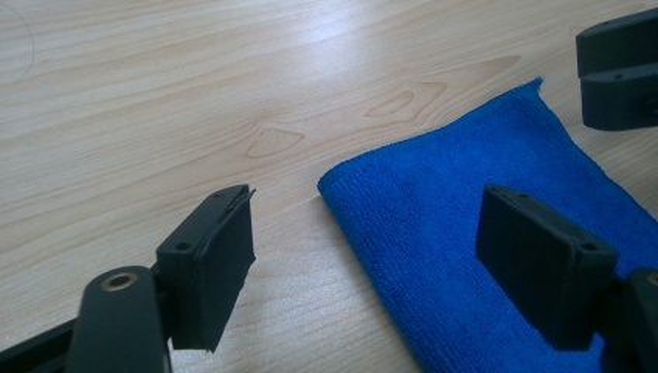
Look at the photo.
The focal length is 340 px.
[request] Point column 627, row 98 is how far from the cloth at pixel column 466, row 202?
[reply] roughly 7.2 cm
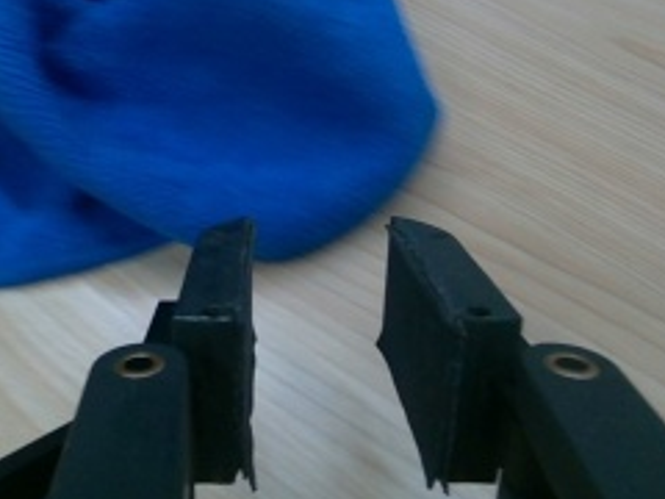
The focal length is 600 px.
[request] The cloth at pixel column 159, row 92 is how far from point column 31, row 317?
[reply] roughly 7.0 cm
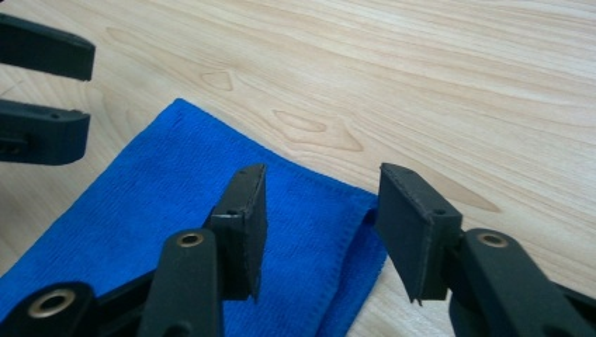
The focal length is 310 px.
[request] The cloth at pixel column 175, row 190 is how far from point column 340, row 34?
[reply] roughly 15.9 cm
